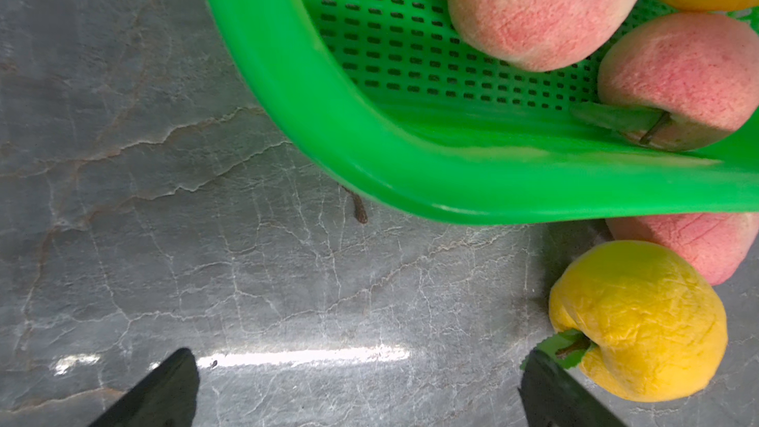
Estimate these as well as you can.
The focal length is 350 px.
how far is the small brown stem at 359,209 in front of gripper along the direction its pointing
In centimetres, please. Digits only. Answer: 8.3
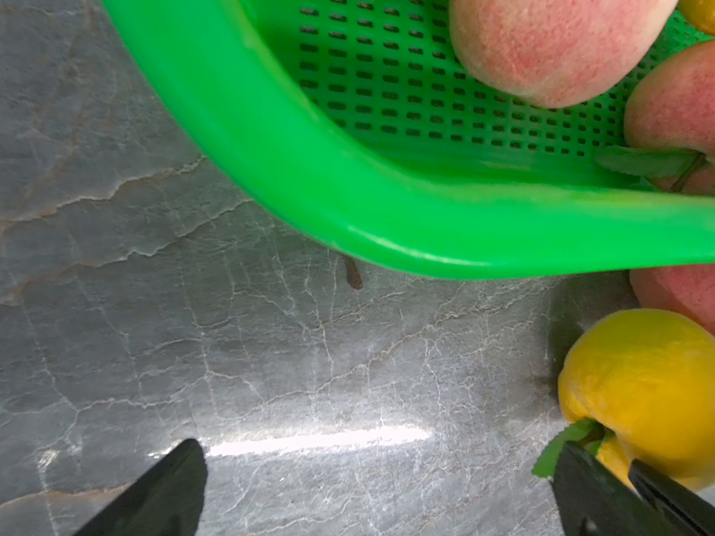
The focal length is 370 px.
how far is the yellow peach in front of gripper along the direction its pointing
In centimetres, please. Digits only. Answer: 5.1
